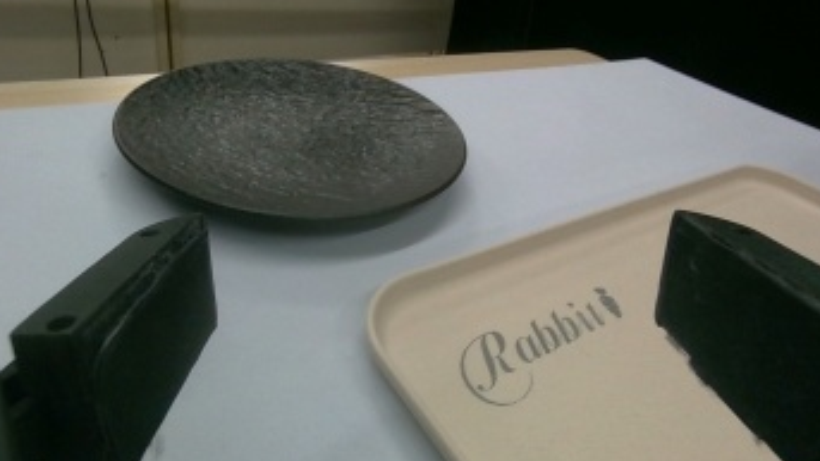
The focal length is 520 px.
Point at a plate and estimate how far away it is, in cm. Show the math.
Location: (280, 137)
Opposite edges: (115, 139), (462, 139)
Apparent size = 462 - 115 = 347 px
Physical size ≈ 20.3 cm
Distance from the camera = focal length × physical size / apparent size = 520 × 20.3 / 347 = 30.4 cm
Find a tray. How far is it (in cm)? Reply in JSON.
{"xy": [551, 390], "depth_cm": 20.3}
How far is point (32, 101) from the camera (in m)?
0.39
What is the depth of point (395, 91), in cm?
39.0
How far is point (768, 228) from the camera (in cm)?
34.6
